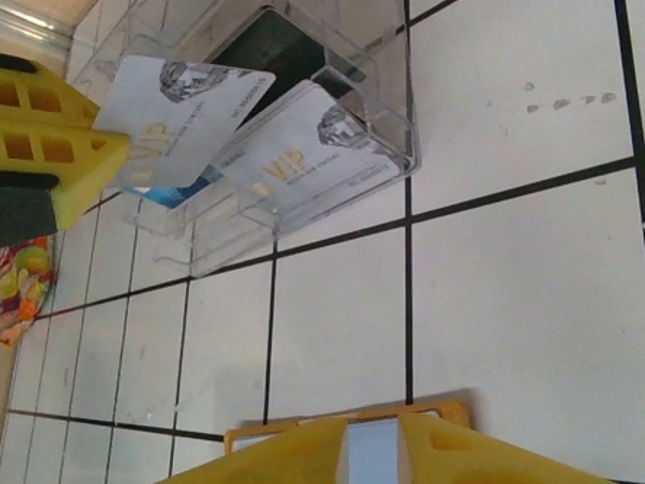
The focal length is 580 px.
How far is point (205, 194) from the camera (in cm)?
34.9
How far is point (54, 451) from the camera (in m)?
0.511
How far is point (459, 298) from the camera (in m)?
0.225
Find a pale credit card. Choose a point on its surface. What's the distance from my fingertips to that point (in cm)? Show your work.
Where the fingertips would meet: pixel (371, 446), depth ≈ 9.3 cm
Pale credit card: pixel (179, 111), depth ≈ 20.7 cm
Forward = object depth − fingertip depth = 20.7 − 9.3 = 11.4 cm
Right of the fingertips ≈ -6.7 cm
Down from the fingertips ≈ -7.9 cm
Straight-line distance = √(forward² + right² + down²) = √(11.4² + (-6.7)² + (-7.9)²) = 15.4 cm
